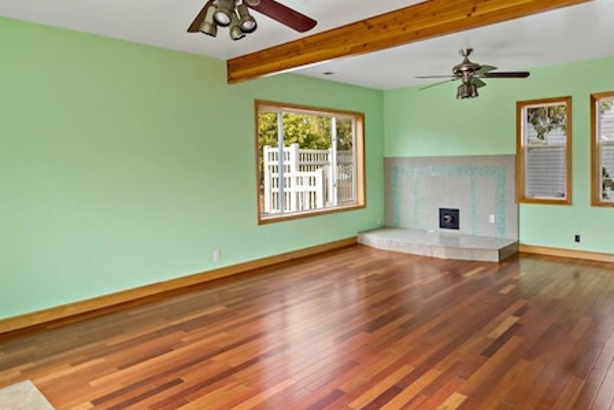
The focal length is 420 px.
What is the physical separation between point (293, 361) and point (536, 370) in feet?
5.26

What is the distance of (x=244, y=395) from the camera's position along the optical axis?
8.67 feet

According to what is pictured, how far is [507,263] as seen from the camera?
18.5 feet

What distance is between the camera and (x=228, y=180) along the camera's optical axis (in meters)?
5.29

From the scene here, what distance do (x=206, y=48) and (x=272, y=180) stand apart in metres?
2.14

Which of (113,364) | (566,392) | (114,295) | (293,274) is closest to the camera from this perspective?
(566,392)

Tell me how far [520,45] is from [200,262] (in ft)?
14.7

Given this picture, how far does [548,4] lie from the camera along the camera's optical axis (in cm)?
275

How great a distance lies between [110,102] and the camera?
13.7 feet

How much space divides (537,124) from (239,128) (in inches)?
169

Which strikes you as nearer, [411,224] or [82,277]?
[82,277]

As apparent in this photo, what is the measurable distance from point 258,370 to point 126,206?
2.39 metres

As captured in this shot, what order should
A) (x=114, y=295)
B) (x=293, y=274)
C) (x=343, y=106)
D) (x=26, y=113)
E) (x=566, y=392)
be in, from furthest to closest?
(x=343, y=106) → (x=293, y=274) → (x=114, y=295) → (x=26, y=113) → (x=566, y=392)

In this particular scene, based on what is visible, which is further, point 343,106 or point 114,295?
point 343,106

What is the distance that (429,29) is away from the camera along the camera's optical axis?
3.30m

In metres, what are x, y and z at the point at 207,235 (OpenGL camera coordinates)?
(-1.20, -0.35, -5.12)

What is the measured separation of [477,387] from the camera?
267 centimetres

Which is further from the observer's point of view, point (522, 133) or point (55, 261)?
point (522, 133)

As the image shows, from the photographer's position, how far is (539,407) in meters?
2.44

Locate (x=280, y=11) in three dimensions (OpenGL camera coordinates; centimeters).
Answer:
(-17, 120, -253)

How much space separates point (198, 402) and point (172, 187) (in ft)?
8.86

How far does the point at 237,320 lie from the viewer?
386 cm

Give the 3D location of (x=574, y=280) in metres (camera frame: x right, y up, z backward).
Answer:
(3.01, -0.83, -4.81)
